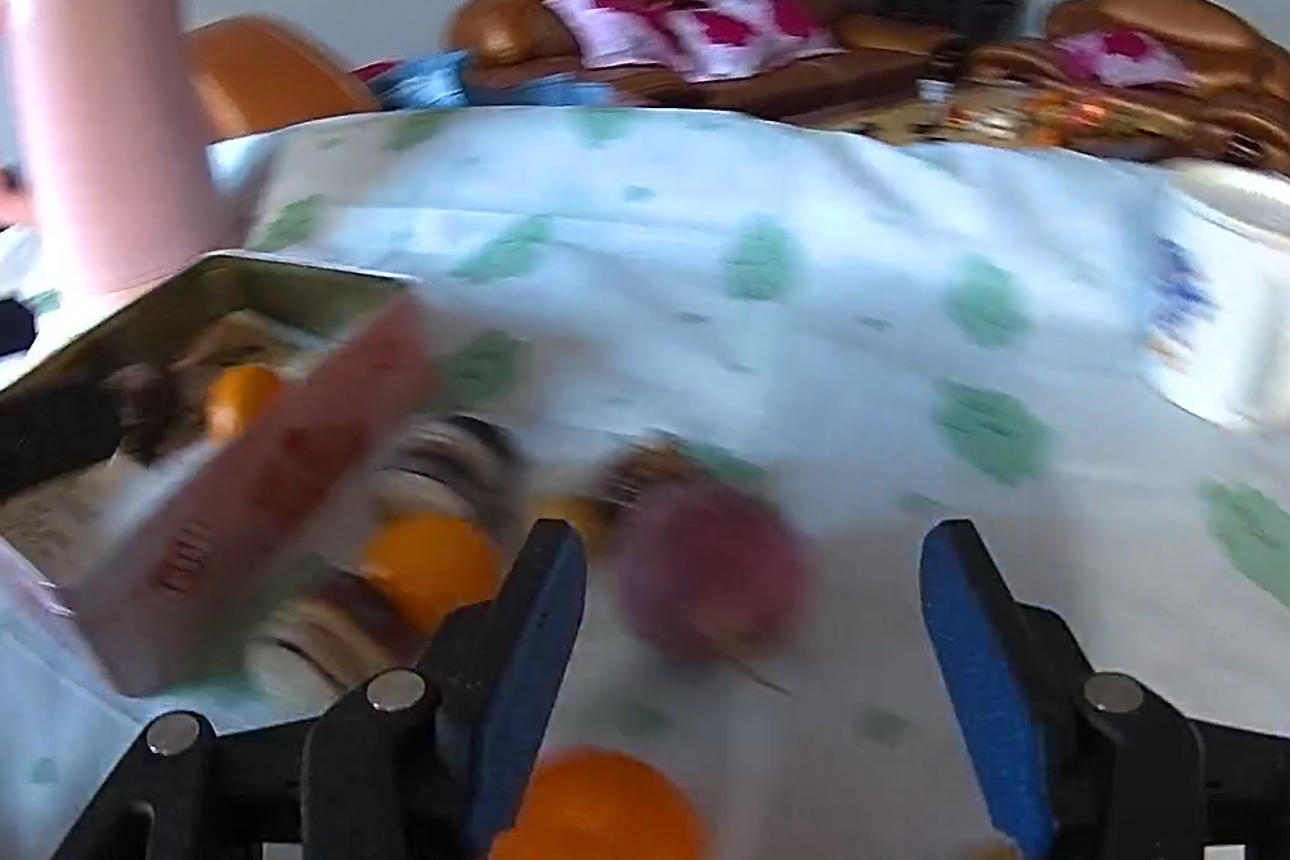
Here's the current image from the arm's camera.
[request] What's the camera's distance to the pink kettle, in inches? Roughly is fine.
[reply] 14 inches
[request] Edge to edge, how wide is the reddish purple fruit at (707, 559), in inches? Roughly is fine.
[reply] 2 inches
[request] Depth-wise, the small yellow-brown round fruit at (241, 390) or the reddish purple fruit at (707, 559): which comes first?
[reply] the reddish purple fruit
